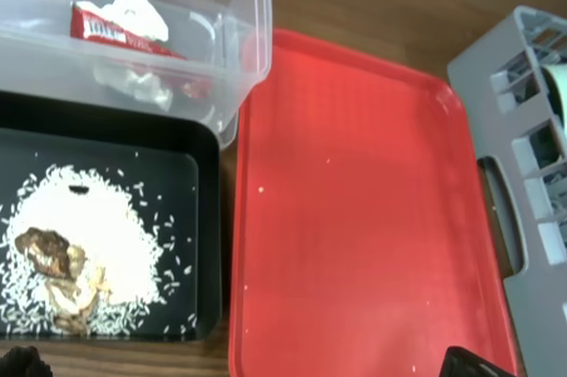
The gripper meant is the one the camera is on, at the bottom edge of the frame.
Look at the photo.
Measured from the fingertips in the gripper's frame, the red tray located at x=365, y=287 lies 0.116 m right, 0.155 m down and 0.255 m forward.
